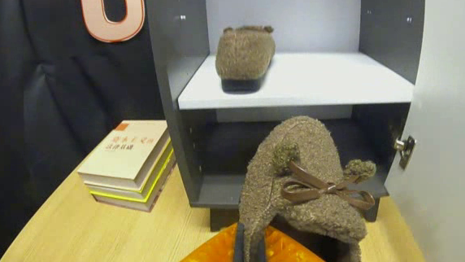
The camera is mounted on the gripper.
Any idea how wide the brown suede-like shoe at [246, 41] is?
(A) 145 millimeters
(B) 70 millimeters
=> B
Could you estimate how far the brown suede-like shoe at [246, 41] is from the camera?
(A) 307 millimeters
(B) 643 millimeters
=> A
